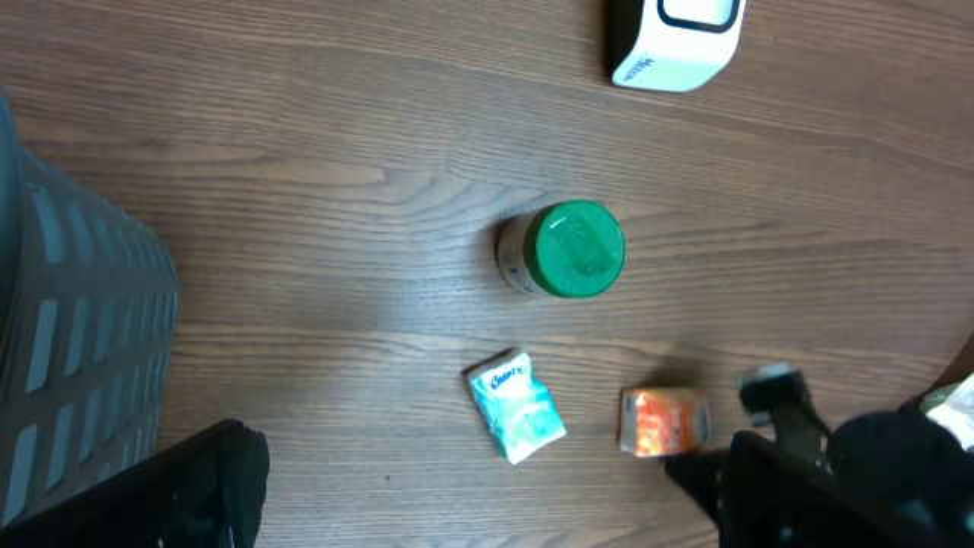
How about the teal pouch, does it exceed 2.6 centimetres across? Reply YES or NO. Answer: YES.
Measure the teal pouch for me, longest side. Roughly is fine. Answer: 8 centimetres.
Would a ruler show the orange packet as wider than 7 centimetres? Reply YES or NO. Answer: NO.
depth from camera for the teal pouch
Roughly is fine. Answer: 37 centimetres.
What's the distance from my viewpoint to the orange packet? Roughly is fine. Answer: 41 centimetres.
